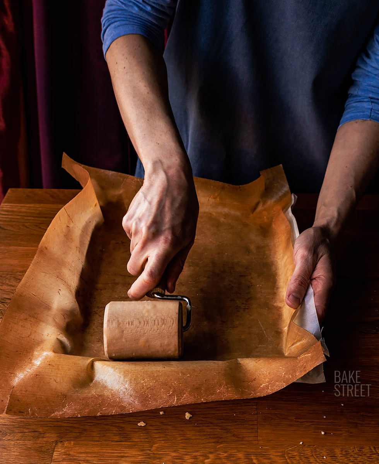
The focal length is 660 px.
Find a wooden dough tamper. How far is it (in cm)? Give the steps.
Location: (146, 327)
Endpoints: (104, 340), (190, 313)
Size in the image = √((190 − 104)² + (340 − 313)²) = 90 px
Real size ≈ 10.5 cm
Distance = focal length × real size ÷ size in the image = 660 × 10.5 ÷ 90 = 77.0 cm
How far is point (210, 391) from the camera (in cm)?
71.4
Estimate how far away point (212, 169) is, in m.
1.095
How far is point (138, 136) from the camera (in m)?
0.854
